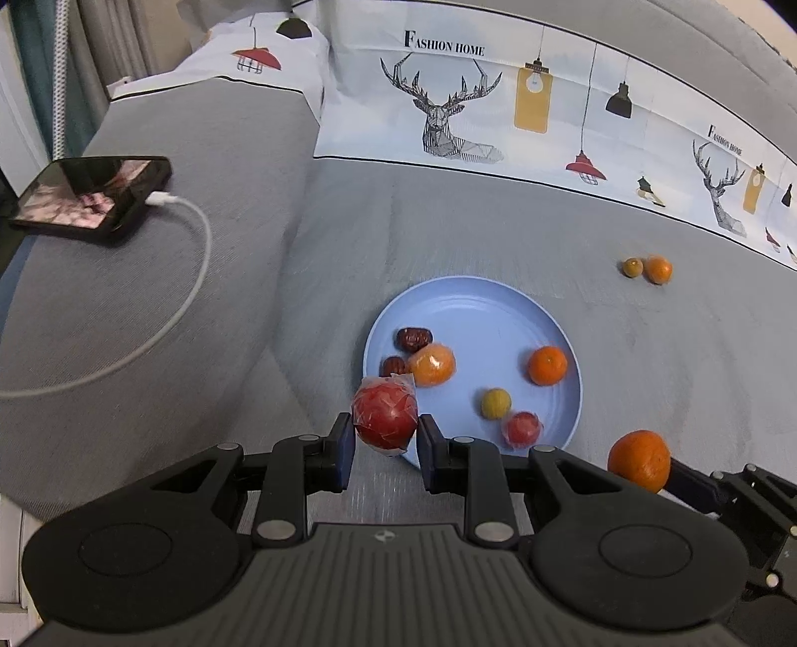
What width must the gripper clear to close on the plastic-wrapped red fruit located at (385, 415)? Use metres.
0.026 m.
The wrapped orange fruit located at (433, 365) or the phone, farther from camera?
The wrapped orange fruit.
Work out which of the small wrapped red fruit located at (522, 429) and the blue plate is closer to the camera.
The small wrapped red fruit.
I want the one farther from the camera, the tangerine or the deer-print pillow.
The deer-print pillow.
Where along the depth axis is the small yellow fruit located at (495, 403), counting from the camera? Use metres.
0.295 m.
